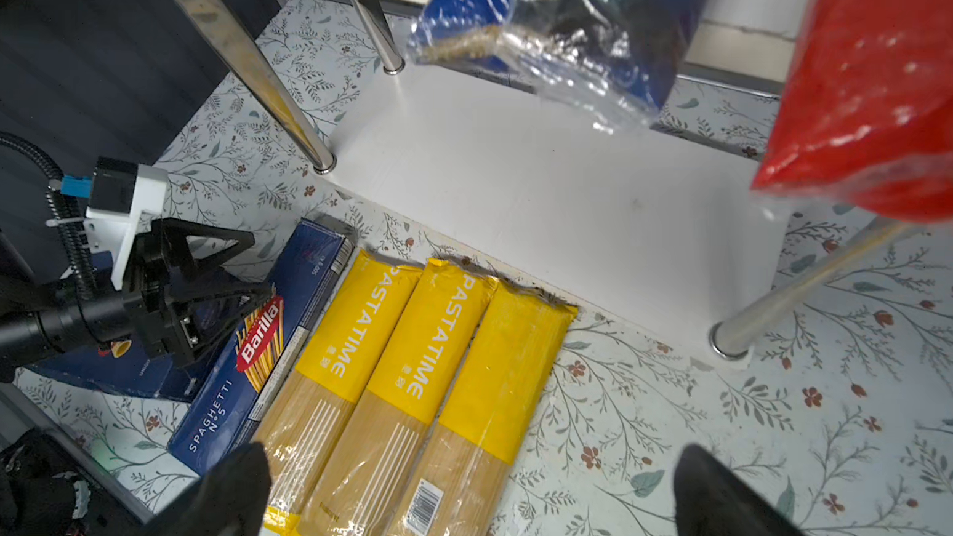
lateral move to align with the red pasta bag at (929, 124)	Right 3 in.
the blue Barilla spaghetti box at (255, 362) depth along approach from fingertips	11 in.
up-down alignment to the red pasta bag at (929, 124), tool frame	Up 3 in.
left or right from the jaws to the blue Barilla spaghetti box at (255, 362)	Left.
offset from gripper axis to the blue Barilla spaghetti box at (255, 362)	Left 9 in / down 9 in.
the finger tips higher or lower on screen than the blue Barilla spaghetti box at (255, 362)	Lower.
